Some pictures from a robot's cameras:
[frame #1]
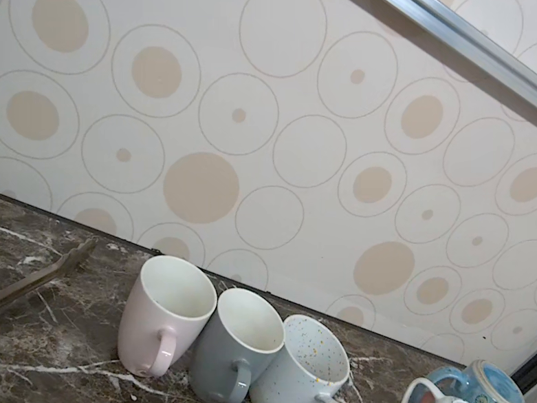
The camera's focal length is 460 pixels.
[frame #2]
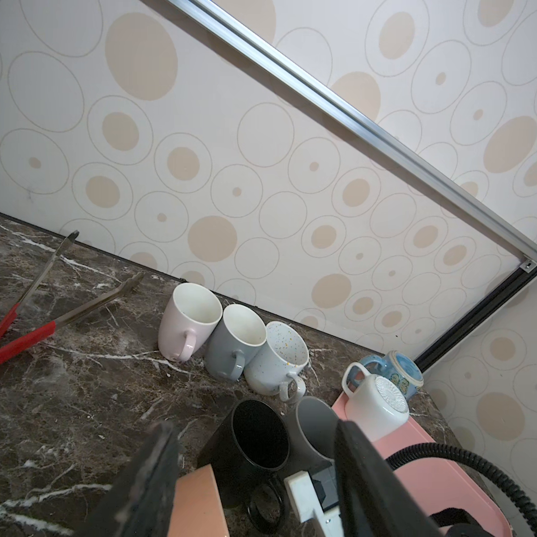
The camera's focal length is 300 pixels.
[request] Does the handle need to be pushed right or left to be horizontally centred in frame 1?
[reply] left
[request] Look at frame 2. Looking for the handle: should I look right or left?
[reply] right
